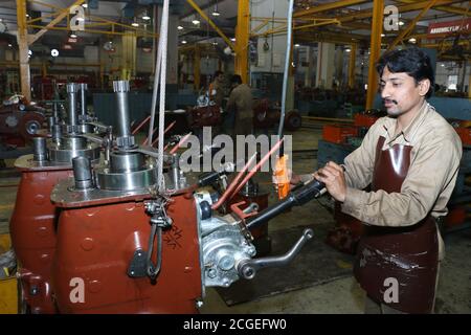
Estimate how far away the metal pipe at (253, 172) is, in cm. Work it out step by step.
Edge pixels: (282, 139), (229, 198)
Actual size ≈ 24.7 cm
Size in pixels = √((282 - 229)² + (198 - 139)²) = 79 px
Focal length ≈ 380 px
Depth = focal length × actual size / size in pixels = 380 × 24.7 / 79 = 118.8 cm
